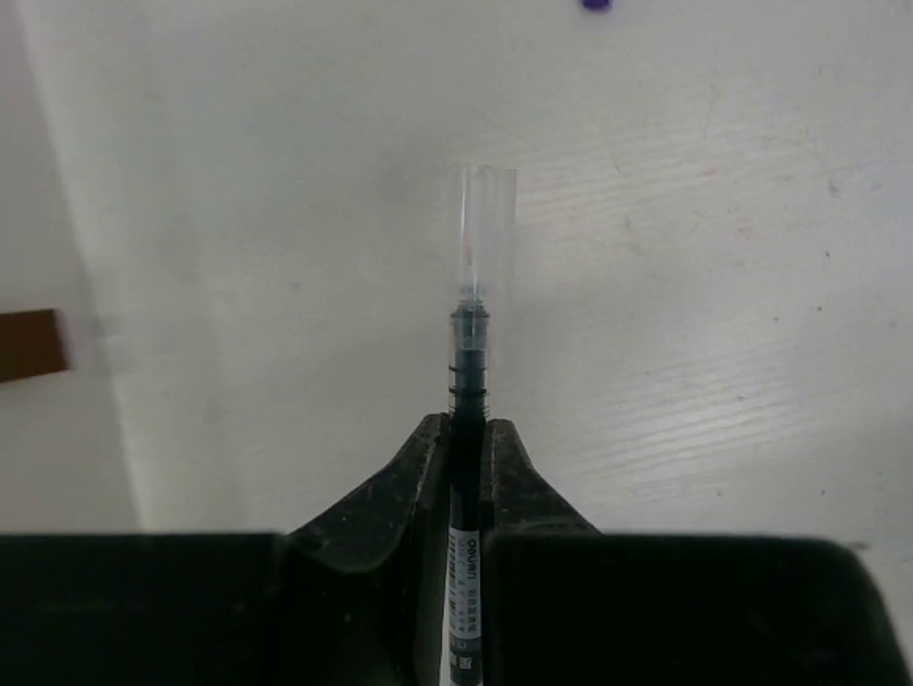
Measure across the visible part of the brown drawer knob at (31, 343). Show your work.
True span ≈ 1.9 cm
Edge pixels: (28, 312), (35, 375)
Span in the image = √((35 − 28)² + (375 − 312)²) = 63 px
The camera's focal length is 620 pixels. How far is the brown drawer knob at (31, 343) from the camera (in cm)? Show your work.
Distance = focal length × true span / span in the image = 620 × 1.9 / 63 = 18.7 cm
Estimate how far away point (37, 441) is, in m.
0.196
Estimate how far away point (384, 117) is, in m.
0.197
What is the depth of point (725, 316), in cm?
19.7
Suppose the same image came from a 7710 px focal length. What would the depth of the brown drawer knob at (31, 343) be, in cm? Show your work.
Distance = focal length × true span / span in the image = 7710 × 1.9 / 63 = 232.5 cm
